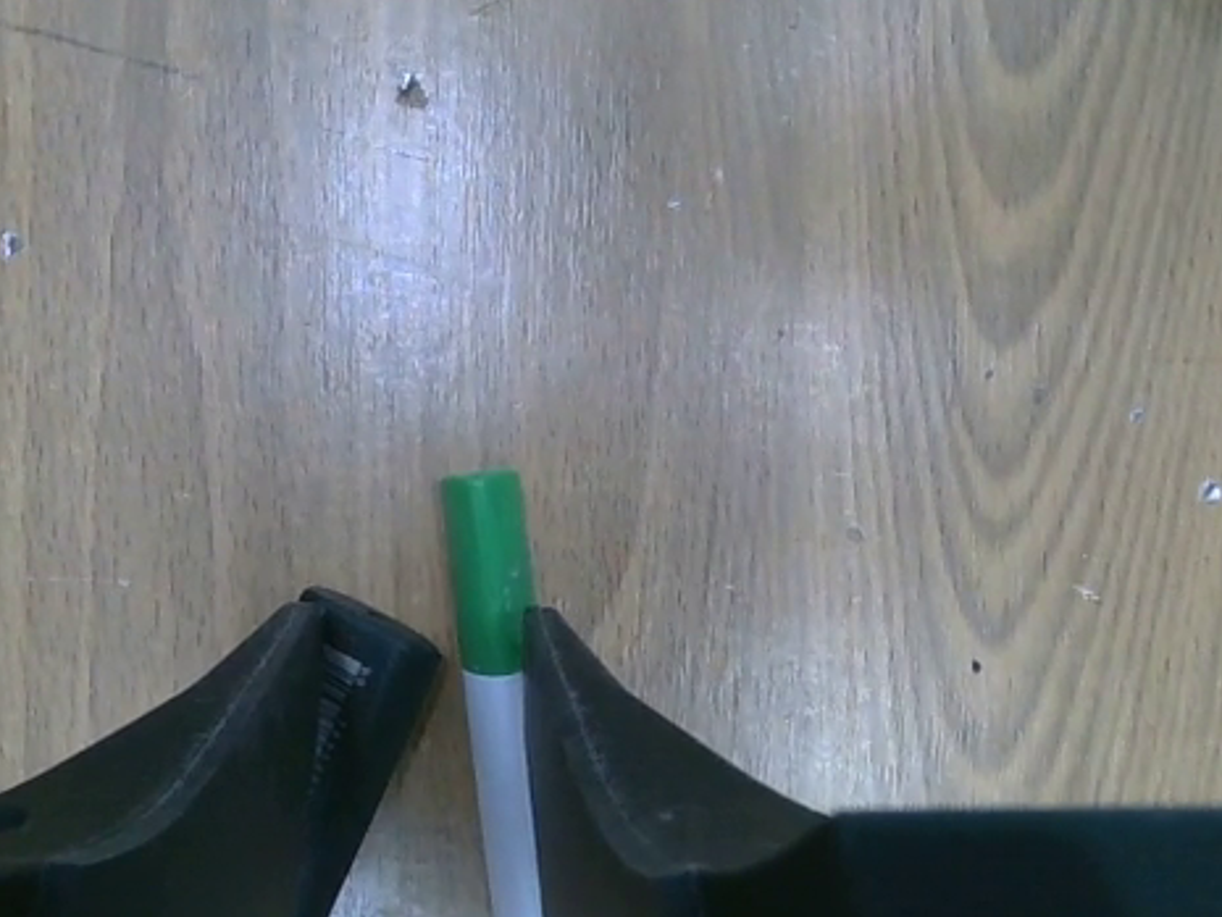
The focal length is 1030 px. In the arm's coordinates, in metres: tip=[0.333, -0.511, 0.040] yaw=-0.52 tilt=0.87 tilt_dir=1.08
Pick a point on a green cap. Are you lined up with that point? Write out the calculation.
Green cap: at (490, 558)
Spot straight below the gripper: (425, 620)
Error right in the image ~ 0.010 m
Error up in the image ~ 0.009 m
Image right, in the arm's axes = (cos(yaw), sin(yaw)) = (cos(-0.52), sin(-0.52)) = (0.868, -0.497)
Image up, in the arm's axes = (-sin(yaw), cos(yaw)) = (0.497, 0.868)
Move = error right * image right + error up * image up = 0.010 * (0.868, -0.497) + 0.009 * (0.497, 0.868) = (0.013, 0.003) m
New position = tip + move = (0.333, -0.511) + (0.013, 0.003) = (0.346, -0.508) m
Distance to move = sqrt(0.013**2 + 0.003**2) = 0.013 m
Lined up (within 0.02 m)? 0.013 < 0.02, so yes
